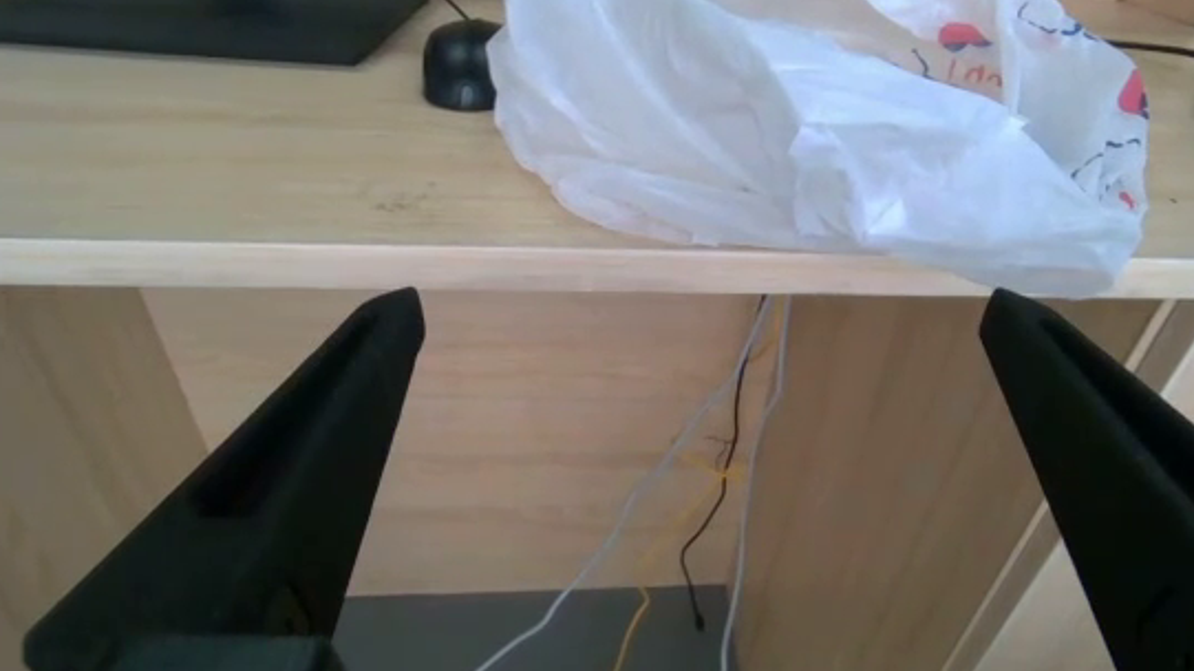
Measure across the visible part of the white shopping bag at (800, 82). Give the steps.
Physical size ≈ 29.7 cm
Endpoints: (494, 38), (1147, 133)
Apparent size = √((1147 - 494)² + (133 - 38)²) = 660 px
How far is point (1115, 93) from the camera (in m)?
0.32
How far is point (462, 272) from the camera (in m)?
0.27
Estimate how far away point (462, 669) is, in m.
1.06
